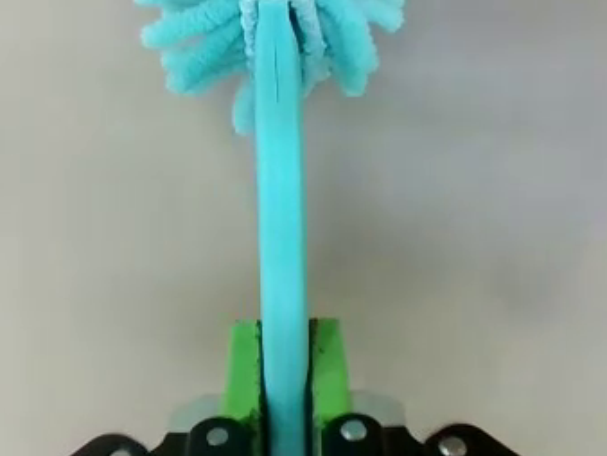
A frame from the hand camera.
- What's the distance to the point at <261, 437> from the camera position, in cm?
= 12.1
- How long would a straight line from the point at <184, 189> to the point at <297, 447> be, in cm?
= 16.5
- Estimate the distance between the camera and the point at <297, 447>. I need it in cm.
= 12.3
- Give me the depth of the point at <342, 300>. I need it in cm.
= 27.2
